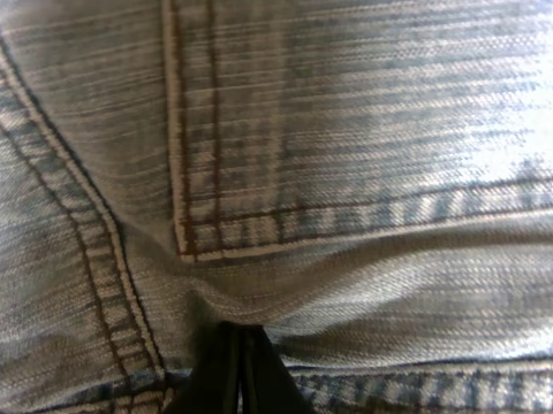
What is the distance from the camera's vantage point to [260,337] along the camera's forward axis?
81 mm

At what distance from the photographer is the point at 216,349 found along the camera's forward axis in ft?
0.246

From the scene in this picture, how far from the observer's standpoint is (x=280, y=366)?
0.230ft

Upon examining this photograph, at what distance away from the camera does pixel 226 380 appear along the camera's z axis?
0.213 ft

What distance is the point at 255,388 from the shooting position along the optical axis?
6.3 cm

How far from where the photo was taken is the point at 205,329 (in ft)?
0.312
